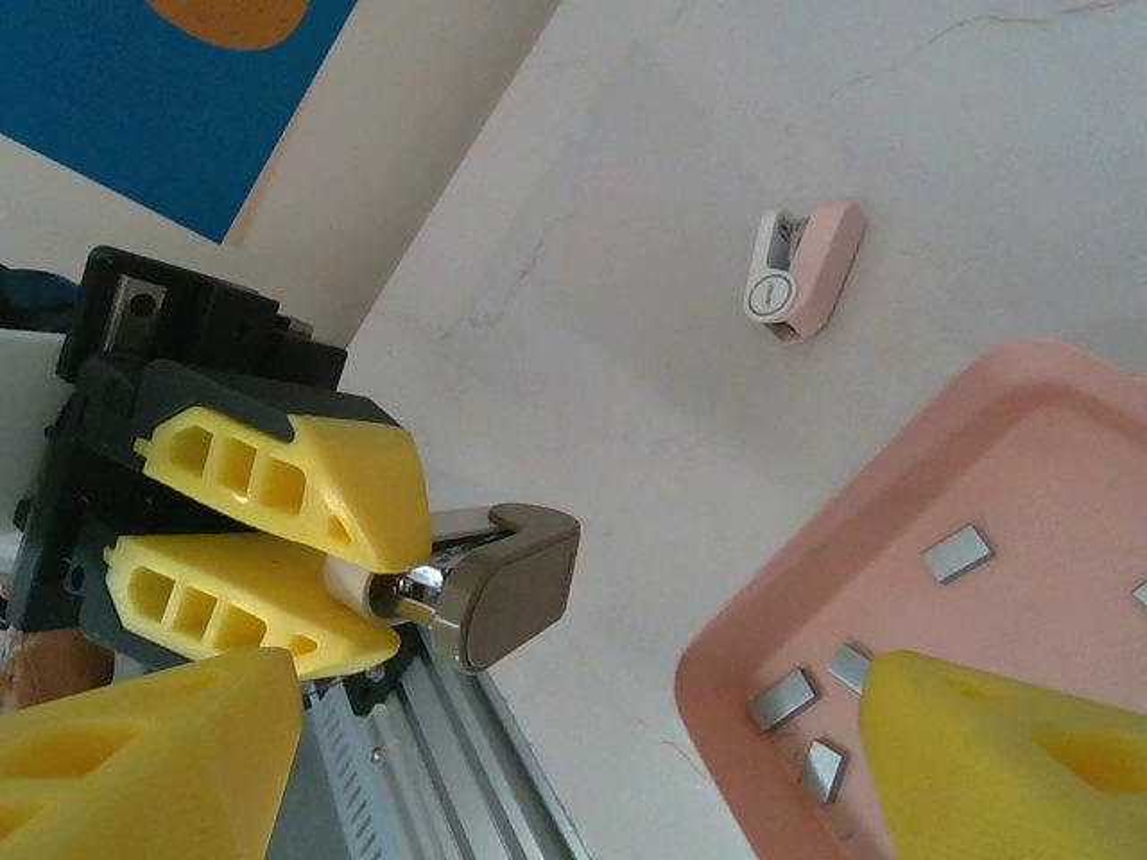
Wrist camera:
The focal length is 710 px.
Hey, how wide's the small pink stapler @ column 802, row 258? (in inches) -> 1.7 inches.
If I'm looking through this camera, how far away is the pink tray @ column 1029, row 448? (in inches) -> 9.7 inches.
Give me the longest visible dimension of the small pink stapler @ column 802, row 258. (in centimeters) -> 6.0 centimeters.
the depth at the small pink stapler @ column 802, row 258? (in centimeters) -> 31.6 centimeters.
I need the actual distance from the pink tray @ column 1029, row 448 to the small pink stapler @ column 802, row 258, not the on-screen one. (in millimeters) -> 123 millimeters.
